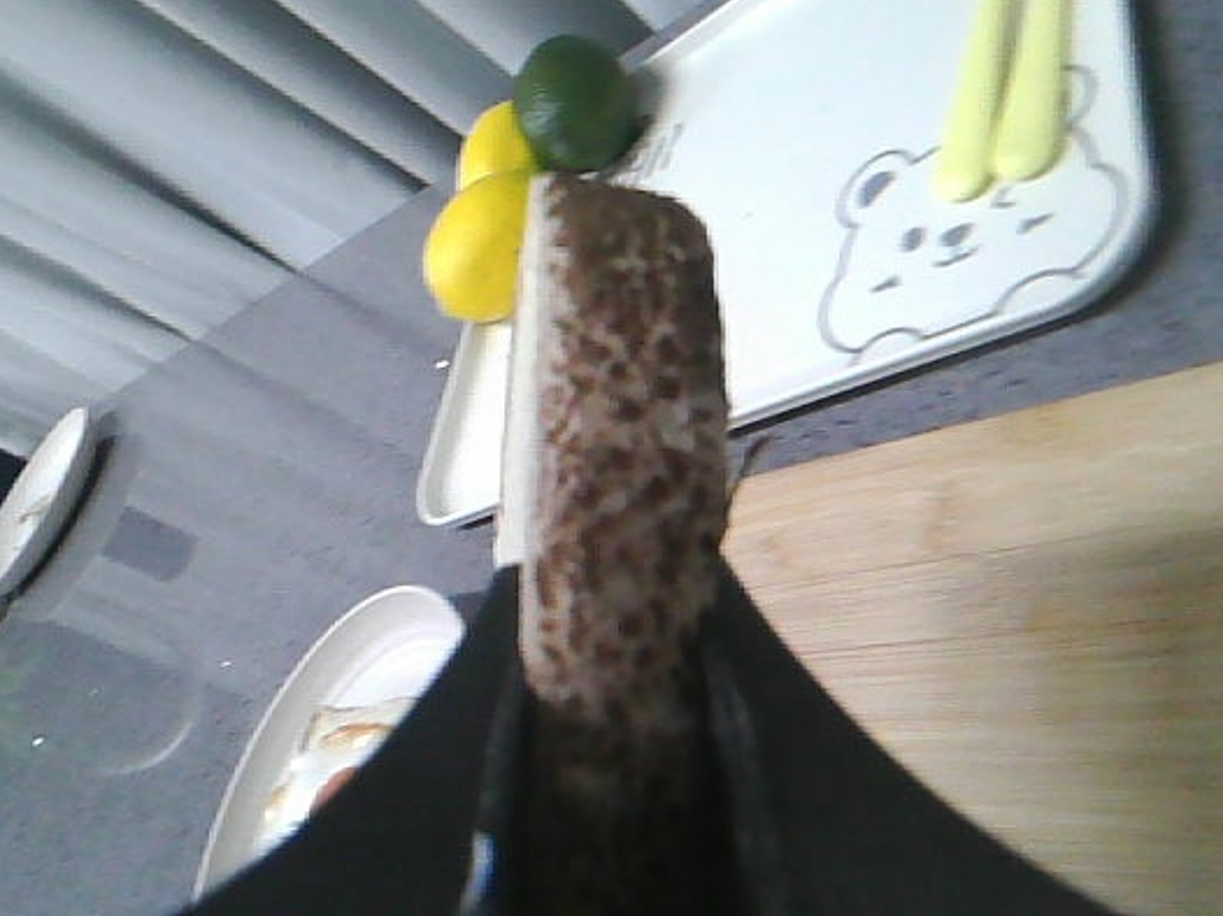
(1) When the lemon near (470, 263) is moved to the round white plate near (31, 519), does it go right or left in the photo?
Solution: Left.
(2) hey, quick one: if someone slid the wooden cutting board near (1075, 603) over to the round white plate near (31, 519), would it be getting closer to the camera or farther from it?
Solution: Farther.
(3) What horizontal direction, left or right, takes the wooden cutting board near (1075, 603) to the lemon in this picture?
Solution: Left.
(4) Would you say the lemon is farther from the viewer than the wooden cutting board near (1075, 603), or closer to the viewer?
Solution: Farther.
(5) What vertical direction in the picture is the lime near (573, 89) from the wooden cutting board near (1075, 603), up or down?
Solution: Up.
(6) Moving the round white plate near (31, 519) toward the lime: is that a move to the left or to the right in this view?
Solution: Right.
(7) Quick check: is the lime too wide for fingers that open to 3 centimeters?
Solution: Yes.
(8) does moving the wooden cutting board near (1075, 603) to the lime mean bringing it closer to the camera or farther from the camera?
Solution: Farther.
